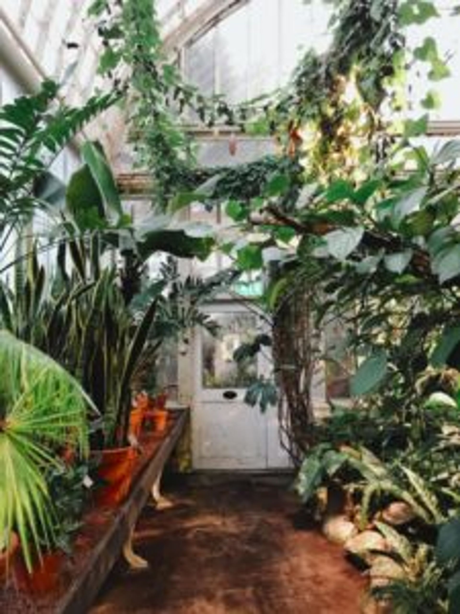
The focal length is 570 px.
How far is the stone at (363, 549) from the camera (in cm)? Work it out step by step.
Edges: (352, 555), (381, 534)
Physical span ≈ 23.8 cm
Apparent span = √((381 - 352)² + (555 - 534)²) = 36 px
Distance = focal length · physical span / apparent span = 570 · 23.8 / 36 = 376.8 cm
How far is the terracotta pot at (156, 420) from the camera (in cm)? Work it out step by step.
Edges: (156, 408), (156, 432)
Physical span ≈ 20.4 cm
Apparent span = 432 - 408 = 24 px
Distance = focal length · physical span / apparent span = 570 · 20.4 / 24 = 484.5 cm
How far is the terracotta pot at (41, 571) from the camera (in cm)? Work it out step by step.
Edges: (14, 569), (62, 569)
Physical span ≈ 12.7 cm
Apparent span = 62 - 14 = 48 px
Distance = focal length · physical span / apparent span = 570 · 12.7 / 48 = 150.8 cm
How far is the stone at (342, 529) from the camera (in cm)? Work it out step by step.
Edges: (328, 517), (347, 540)
Physical span ≈ 22.9 cm
Apparent span = √((347 - 328)² + (540 - 517)²) = 30 px
Distance = focal length · physical span / apparent span = 570 · 22.9 / 30 = 435.1 cm
